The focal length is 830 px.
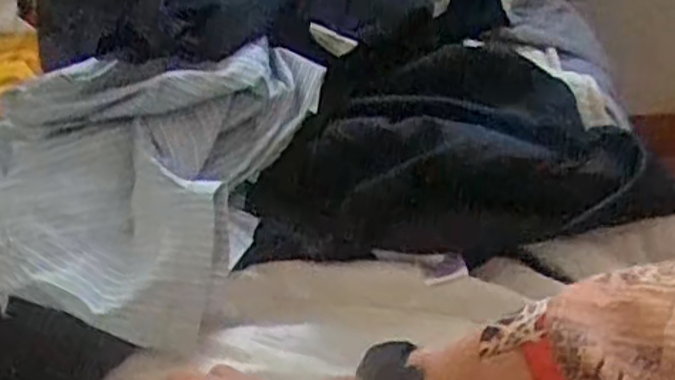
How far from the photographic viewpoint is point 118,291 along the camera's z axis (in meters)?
0.515

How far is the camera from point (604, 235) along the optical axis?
0.566 meters

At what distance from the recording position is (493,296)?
545 millimetres

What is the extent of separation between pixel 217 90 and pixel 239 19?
0.112 meters

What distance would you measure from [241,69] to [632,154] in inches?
11.19

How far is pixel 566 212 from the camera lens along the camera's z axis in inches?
22.25

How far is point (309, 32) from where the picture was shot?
2.103ft

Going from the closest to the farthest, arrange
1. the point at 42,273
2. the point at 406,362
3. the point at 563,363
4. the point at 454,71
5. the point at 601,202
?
1. the point at 563,363
2. the point at 406,362
3. the point at 42,273
4. the point at 601,202
5. the point at 454,71

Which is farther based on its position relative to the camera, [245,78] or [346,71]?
[346,71]

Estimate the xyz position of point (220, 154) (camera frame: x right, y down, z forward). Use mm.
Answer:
(-85, -26, 606)

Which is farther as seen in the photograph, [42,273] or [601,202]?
[601,202]

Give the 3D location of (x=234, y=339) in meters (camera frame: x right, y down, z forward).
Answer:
(-0.069, 0.101, 0.562)

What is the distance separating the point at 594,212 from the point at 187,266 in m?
0.275

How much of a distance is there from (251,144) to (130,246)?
0.410ft

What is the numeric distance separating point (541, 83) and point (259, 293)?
27.9 cm

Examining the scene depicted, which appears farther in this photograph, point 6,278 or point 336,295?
point 336,295

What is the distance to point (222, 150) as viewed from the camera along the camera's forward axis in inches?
23.82

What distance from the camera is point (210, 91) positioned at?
0.570 metres

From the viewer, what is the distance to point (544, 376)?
33.4 cm

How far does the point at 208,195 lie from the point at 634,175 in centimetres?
28.9

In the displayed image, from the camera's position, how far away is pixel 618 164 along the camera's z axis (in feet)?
1.890

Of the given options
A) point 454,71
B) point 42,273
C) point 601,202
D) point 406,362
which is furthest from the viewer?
point 454,71

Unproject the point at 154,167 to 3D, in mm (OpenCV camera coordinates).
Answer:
(-118, -15, 544)
